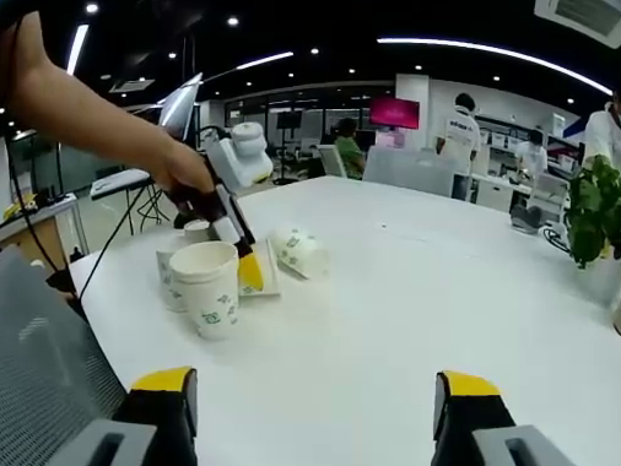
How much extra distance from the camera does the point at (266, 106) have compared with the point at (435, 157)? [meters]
3.91 m.
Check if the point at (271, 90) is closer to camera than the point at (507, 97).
No.
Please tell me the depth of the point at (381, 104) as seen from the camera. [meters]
2.68 m.
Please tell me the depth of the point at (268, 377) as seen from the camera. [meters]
0.22 m.
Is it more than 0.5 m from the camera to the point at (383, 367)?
No.
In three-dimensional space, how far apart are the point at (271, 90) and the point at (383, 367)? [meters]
5.69 m.
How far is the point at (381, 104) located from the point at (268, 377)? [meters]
3.07 m.
